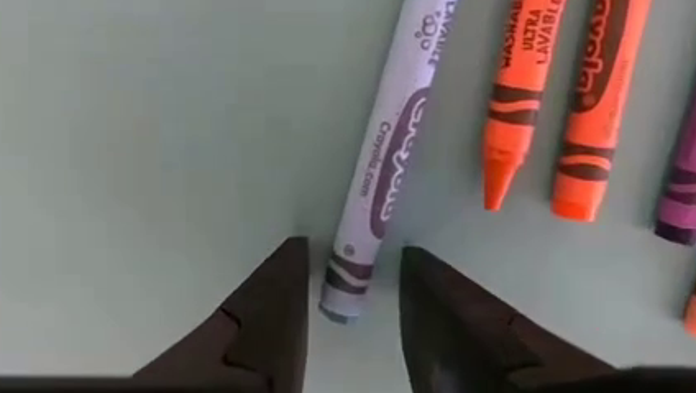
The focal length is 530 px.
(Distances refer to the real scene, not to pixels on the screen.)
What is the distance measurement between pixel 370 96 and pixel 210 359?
49mm

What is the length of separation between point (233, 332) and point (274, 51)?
44 mm

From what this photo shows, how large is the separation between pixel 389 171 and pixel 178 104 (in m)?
0.037

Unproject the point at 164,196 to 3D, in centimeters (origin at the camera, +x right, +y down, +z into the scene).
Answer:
(-3.2, 0.0, 9.0)

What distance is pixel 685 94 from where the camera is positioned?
0.097 meters

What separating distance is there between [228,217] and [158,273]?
1.7cm

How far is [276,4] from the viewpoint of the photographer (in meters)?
0.082

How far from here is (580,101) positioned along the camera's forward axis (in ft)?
0.307

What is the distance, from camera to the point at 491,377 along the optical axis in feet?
0.212

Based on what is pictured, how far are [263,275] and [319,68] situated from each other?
0.115ft

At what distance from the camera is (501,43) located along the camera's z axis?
0.092m

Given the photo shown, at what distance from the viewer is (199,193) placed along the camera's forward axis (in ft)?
0.296

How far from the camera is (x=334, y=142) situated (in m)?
0.090

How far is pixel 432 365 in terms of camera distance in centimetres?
8.3

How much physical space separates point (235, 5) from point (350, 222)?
0.134 feet

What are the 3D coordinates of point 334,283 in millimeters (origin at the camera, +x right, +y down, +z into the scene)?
(-3, 16, 99)

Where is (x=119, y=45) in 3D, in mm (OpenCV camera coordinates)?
(-37, -24, 81)

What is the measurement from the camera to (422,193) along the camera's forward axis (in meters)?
0.095
